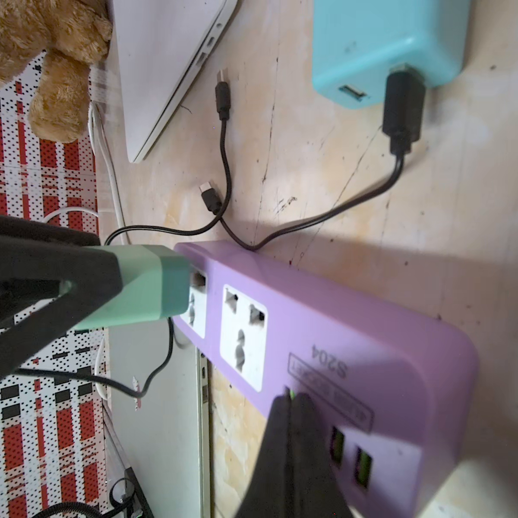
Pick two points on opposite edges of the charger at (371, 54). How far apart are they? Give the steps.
True size ≈ 4.3 cm
Edges: (312, 54), (463, 54)
Apparent size = 463 - 312 = 151 px
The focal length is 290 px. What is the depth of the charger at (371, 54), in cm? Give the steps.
Depth = focal length * true size / apparent size = 290 * 4.3 / 151 = 8.3 cm
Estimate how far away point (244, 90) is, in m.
0.17
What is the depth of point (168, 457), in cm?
26.1
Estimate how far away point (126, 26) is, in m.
0.28
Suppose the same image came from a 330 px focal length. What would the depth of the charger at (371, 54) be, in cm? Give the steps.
Depth = focal length * true size / apparent size = 330 * 4.3 / 151 = 9.4 cm
